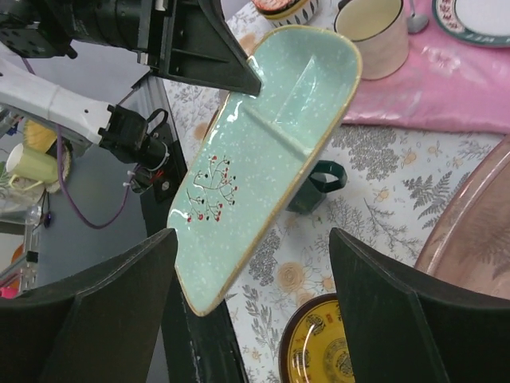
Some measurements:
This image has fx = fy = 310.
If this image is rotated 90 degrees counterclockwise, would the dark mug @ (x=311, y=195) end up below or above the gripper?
Above

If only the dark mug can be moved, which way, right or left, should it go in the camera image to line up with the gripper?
Left

